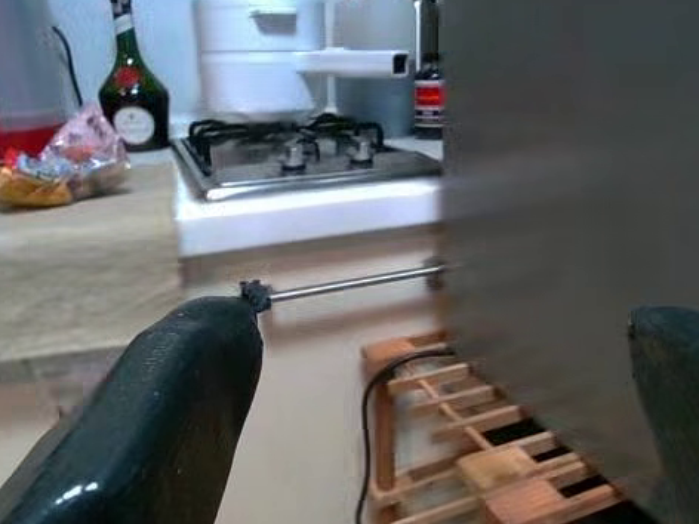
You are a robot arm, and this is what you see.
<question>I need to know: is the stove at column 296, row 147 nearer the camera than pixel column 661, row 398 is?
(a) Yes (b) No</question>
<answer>(b) No</answer>
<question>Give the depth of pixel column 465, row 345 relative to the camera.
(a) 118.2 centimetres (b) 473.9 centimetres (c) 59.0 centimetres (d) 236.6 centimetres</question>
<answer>(c) 59.0 centimetres</answer>
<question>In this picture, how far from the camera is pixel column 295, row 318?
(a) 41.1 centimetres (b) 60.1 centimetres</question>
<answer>(b) 60.1 centimetres</answer>
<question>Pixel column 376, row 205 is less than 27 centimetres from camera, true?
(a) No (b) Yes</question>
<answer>(a) No</answer>
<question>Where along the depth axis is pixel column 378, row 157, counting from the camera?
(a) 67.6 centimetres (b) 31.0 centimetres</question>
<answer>(a) 67.6 centimetres</answer>
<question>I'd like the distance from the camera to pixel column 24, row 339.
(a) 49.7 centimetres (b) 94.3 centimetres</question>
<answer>(a) 49.7 centimetres</answer>
